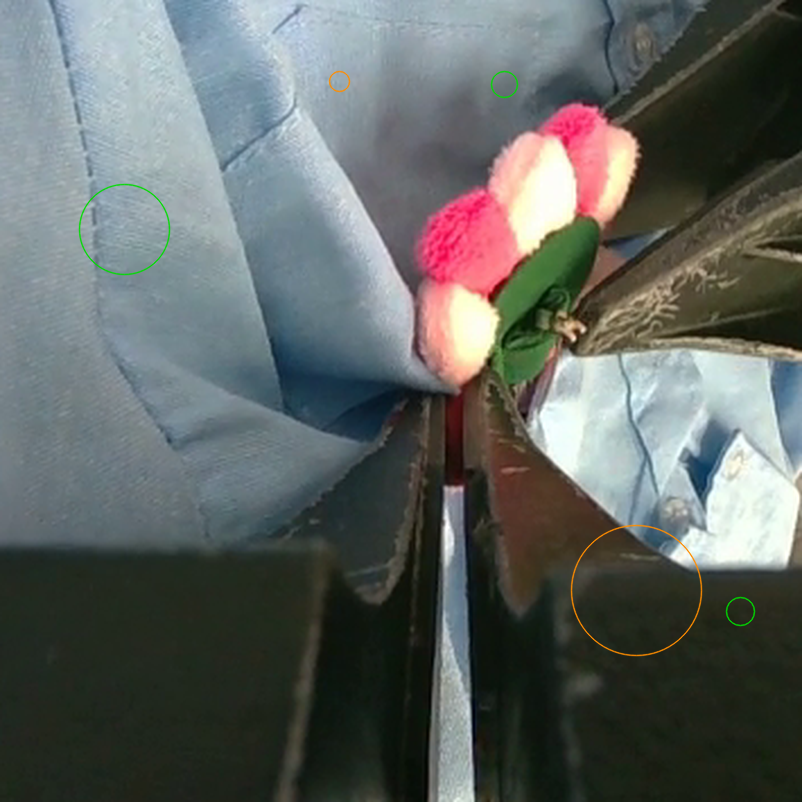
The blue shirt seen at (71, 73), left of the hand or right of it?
That's left.
